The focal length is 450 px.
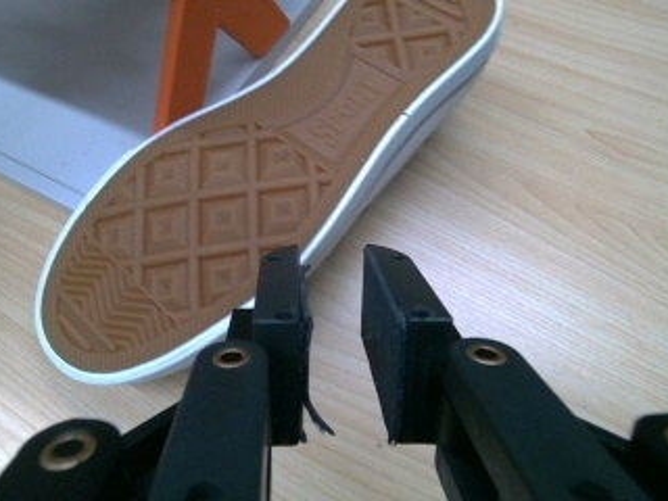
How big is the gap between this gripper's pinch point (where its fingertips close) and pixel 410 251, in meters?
0.130

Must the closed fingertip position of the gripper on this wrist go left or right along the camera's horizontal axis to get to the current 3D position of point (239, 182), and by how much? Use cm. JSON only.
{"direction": "left", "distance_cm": 3.7}

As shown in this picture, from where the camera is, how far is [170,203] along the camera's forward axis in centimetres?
17.8

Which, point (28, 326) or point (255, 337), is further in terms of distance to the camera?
point (28, 326)

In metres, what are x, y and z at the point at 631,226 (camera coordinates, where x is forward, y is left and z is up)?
(0.253, -0.156, 0.013)

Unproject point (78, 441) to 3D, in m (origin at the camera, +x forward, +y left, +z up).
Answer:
(0.056, 0.033, -0.025)

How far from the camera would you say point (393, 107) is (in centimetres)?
18.8

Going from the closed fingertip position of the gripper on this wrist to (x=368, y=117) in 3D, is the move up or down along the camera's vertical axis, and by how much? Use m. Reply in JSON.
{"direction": "up", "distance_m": 0.063}

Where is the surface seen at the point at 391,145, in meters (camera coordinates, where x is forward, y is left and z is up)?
(0.185, -0.023, 0.042)

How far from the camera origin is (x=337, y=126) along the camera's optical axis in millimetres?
188

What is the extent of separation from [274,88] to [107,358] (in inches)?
5.11

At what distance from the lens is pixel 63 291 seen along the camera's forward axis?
6.91 inches

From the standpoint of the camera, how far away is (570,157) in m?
0.271

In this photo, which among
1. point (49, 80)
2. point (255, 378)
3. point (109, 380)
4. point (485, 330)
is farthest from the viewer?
point (49, 80)

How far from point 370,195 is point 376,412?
0.095 metres

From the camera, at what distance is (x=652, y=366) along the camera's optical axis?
0.719ft

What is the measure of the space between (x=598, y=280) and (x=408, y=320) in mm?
200

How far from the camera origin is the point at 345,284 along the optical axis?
22.5 cm

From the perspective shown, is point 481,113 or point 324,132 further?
point 481,113

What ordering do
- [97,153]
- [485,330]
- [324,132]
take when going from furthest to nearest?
[97,153], [485,330], [324,132]

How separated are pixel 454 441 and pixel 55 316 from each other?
0.543ft

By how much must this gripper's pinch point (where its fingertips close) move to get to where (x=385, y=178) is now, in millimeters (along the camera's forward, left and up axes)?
(85, -22, 40)

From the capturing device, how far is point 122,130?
24.9cm

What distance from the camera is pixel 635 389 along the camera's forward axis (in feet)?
0.701

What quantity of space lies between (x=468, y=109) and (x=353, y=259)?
0.125 metres

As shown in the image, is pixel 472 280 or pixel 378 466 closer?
pixel 378 466

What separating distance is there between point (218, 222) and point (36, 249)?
0.122 m
